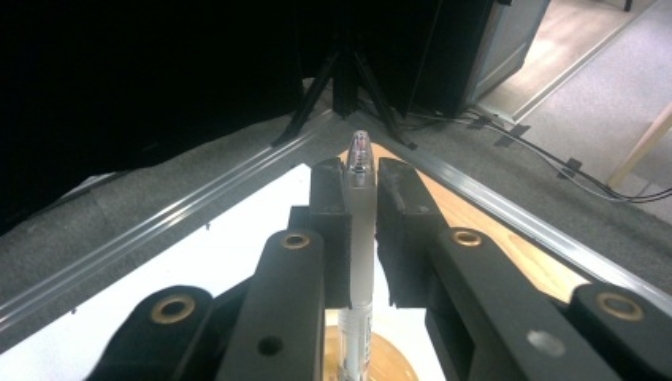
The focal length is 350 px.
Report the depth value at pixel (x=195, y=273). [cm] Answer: 30.6 centimeters
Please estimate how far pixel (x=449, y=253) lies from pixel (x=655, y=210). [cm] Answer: 161.9 centimeters
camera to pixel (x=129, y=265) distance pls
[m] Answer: 1.072 meters
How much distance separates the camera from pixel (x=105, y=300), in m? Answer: 0.289 meters
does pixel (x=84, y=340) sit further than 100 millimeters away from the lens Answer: yep
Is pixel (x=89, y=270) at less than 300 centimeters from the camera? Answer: yep
